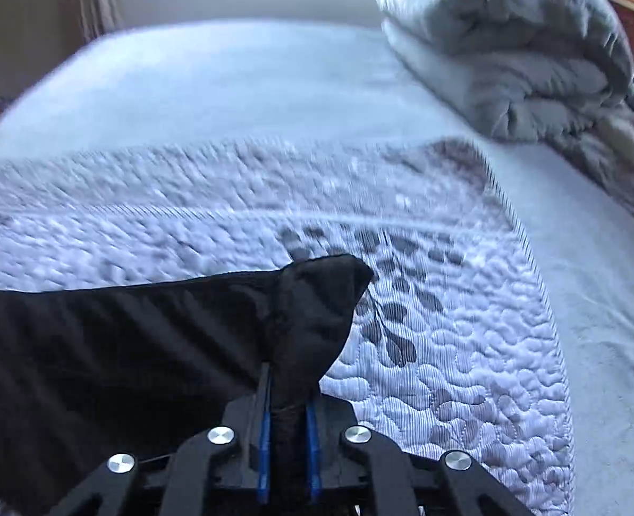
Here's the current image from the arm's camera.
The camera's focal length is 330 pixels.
Report the depth value at the spot at <378, 322>. (Unit: meters) Use a full sentence.
Seen from the camera, the spot at <378, 322> lies at a depth of 0.271 metres.

distance the bed at <447, 379> and the spot at <559, 340>
(Unit: meters) Use a full sentence.
In the real scene, the bed at <447, 379> and the spot at <559, 340> are separated by 0.154 metres, point to point.

i need the depth for the bed at <447, 379>
(Unit: meters) Use a full sentence.
The camera is separated from the bed at <447, 379> by 0.240 metres.

Estimate the distance from the camera to the spot at <535, 311>. (Unit: meters) Use a full sentence.
In camera coordinates, the spot at <535, 311> has a depth of 0.288 metres.

Pick the farther one: the spot at <270, 139> or the spot at <366, 233>. Use a full sentence.
When the spot at <270, 139> and the spot at <366, 233> are compared by camera distance, the farther is the spot at <270, 139>.

